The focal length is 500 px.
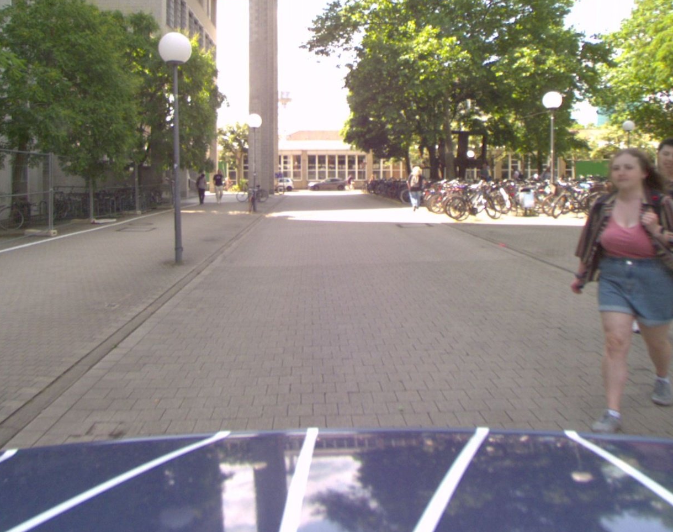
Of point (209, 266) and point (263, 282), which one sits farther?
point (209, 266)

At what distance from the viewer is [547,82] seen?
2373 centimetres

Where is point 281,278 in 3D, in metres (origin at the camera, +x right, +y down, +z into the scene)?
(-0.91, 0.16, 8.25)

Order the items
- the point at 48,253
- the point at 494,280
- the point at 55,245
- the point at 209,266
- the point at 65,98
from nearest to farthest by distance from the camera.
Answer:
the point at 494,280
the point at 209,266
the point at 48,253
the point at 55,245
the point at 65,98

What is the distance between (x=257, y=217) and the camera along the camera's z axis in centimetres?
1888

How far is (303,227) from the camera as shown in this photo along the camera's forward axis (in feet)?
50.6

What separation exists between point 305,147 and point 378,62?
34.7 meters

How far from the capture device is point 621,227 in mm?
3169

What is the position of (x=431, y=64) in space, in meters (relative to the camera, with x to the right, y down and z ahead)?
(4.31, -9.12, 21.84)

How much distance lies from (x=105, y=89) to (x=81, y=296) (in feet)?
31.8

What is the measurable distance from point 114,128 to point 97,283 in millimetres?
7509

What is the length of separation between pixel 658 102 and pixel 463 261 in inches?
1529

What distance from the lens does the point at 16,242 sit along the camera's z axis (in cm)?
1154

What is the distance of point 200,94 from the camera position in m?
18.4

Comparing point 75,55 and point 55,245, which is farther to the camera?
point 75,55

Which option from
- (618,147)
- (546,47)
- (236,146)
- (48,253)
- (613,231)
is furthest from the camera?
(236,146)

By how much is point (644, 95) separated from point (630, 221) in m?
48.1

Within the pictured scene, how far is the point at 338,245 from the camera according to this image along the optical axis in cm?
1162

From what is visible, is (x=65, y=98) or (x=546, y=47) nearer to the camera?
(x=65, y=98)

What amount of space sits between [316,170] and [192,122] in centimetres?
4086

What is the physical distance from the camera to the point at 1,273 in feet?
26.7

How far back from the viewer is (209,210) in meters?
21.6

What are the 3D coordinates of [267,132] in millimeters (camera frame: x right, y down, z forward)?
(-4634, -8879, 32249)
